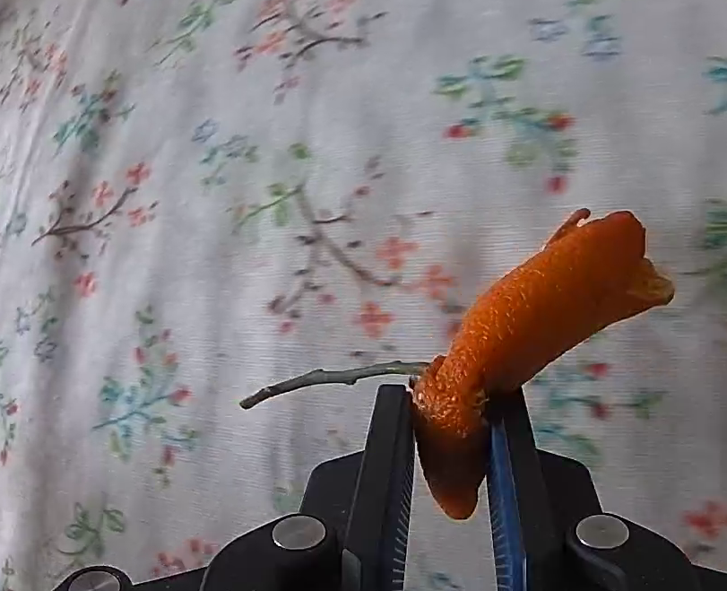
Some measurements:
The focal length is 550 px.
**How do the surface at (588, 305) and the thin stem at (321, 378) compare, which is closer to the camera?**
the surface at (588, 305)

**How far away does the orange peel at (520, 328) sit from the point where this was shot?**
10.7 cm

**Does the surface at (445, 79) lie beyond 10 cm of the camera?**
yes

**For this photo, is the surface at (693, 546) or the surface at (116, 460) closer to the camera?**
the surface at (693, 546)

